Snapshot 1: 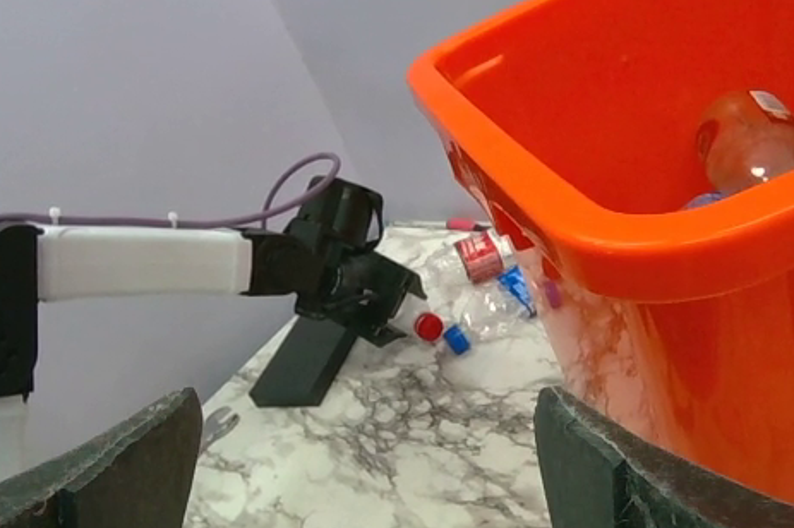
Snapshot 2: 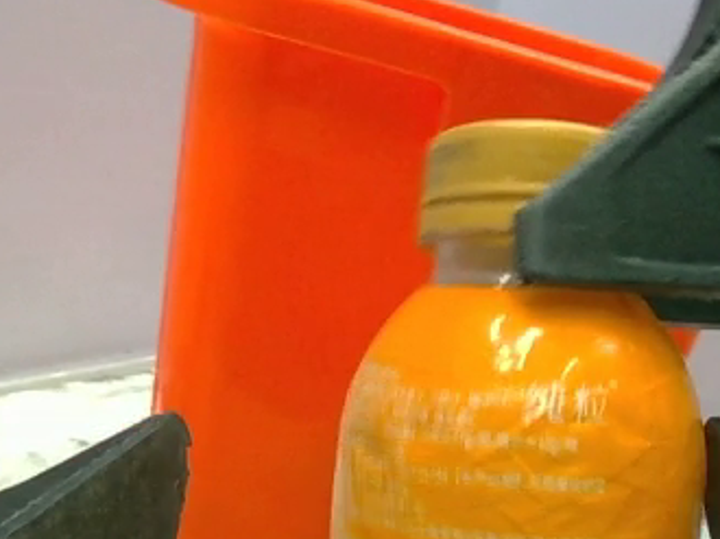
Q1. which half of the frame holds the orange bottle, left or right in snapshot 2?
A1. right

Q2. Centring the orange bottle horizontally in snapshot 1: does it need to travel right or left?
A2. left

